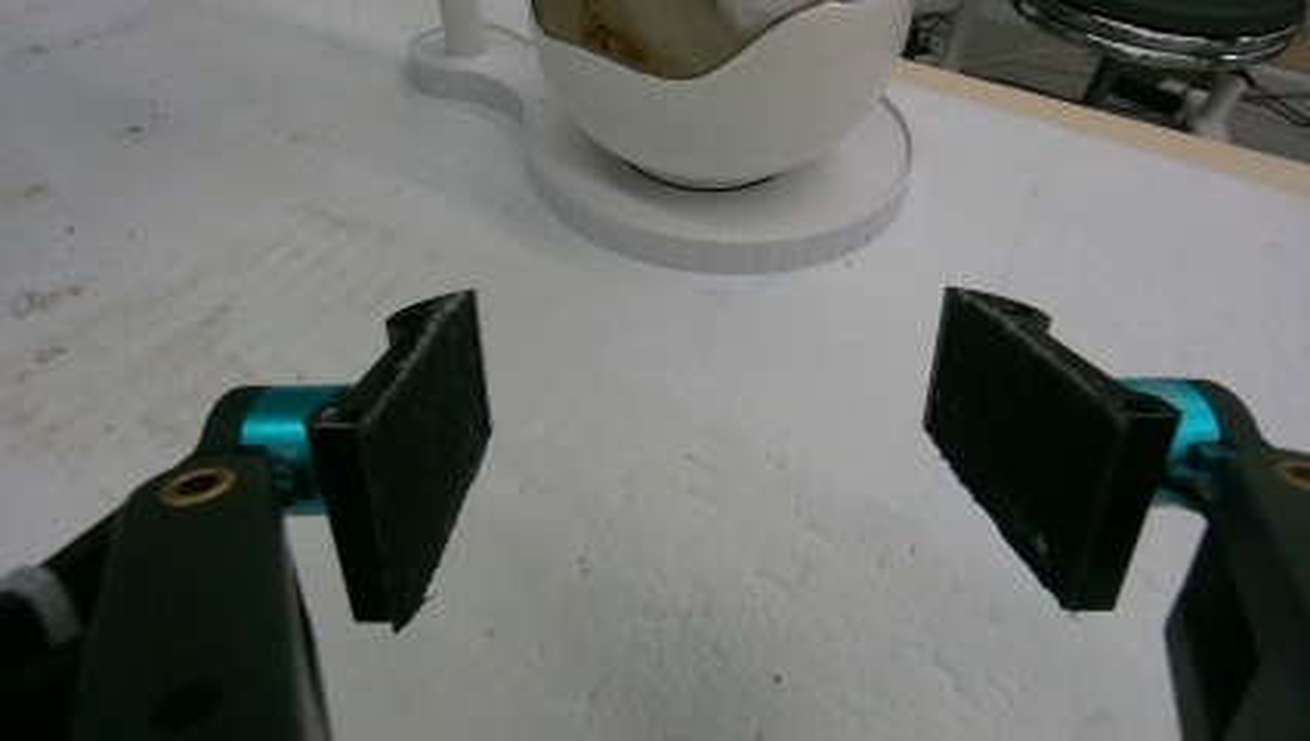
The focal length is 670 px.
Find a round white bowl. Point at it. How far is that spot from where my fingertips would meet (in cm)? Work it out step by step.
Where the fingertips would meet: at (706, 421), depth ~ 11.2 cm
Round white bowl: at (715, 131), depth ~ 21.9 cm
Forward = object depth - fingertip depth = 21.9 - 11.2 = 10.7 cm
Right of the fingertips ~ 1.2 cm
Down from the fingertips ~ -8.7 cm
Distance = sqrt(forward**2 + right**2 + down**2) = sqrt(10.7**2 + 1.2**2 + (-8.7)**2) = 13.8 cm
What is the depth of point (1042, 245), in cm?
26.8
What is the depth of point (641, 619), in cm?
16.5
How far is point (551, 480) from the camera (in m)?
0.190
